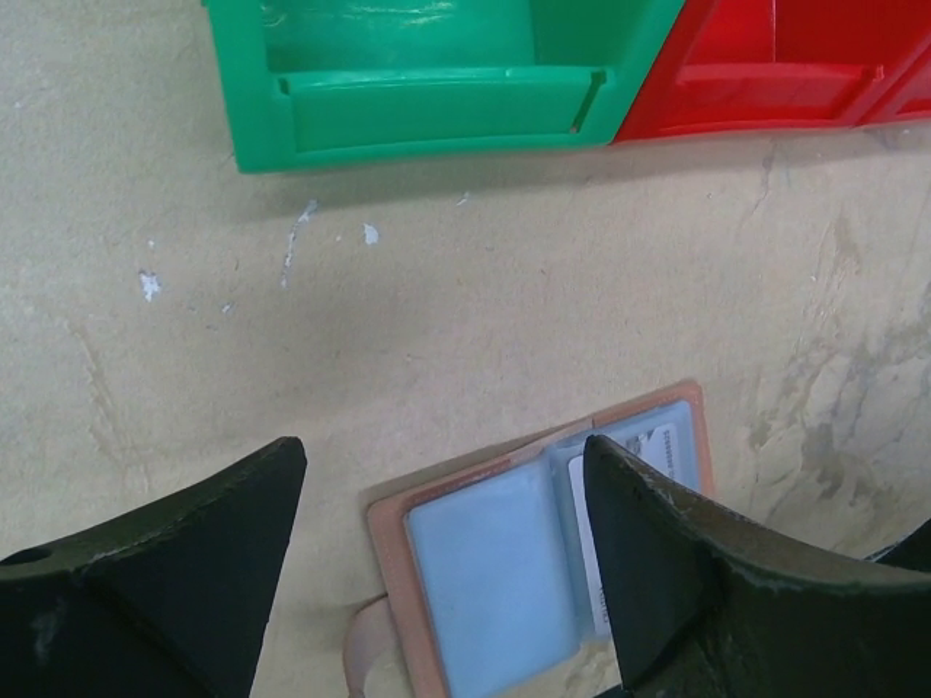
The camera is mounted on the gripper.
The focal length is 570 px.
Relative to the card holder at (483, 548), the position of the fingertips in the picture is higher.
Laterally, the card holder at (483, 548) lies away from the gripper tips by 12 millimetres to the right.
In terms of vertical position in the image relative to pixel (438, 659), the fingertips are further up.
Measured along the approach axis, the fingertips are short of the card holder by 10 millimetres.
